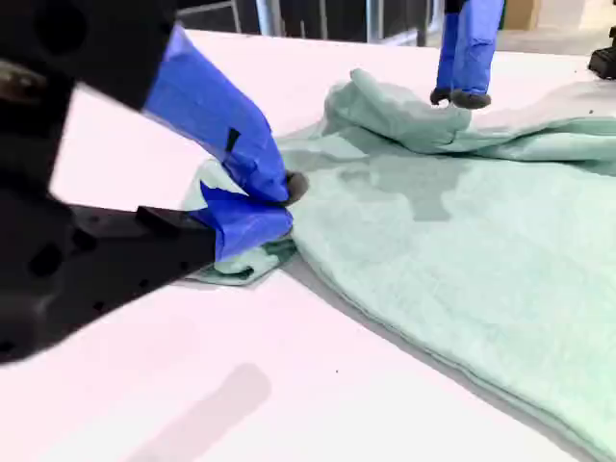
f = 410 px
Give the depth of the surface at (x=460, y=136) relative to the camera.
27.4 cm.
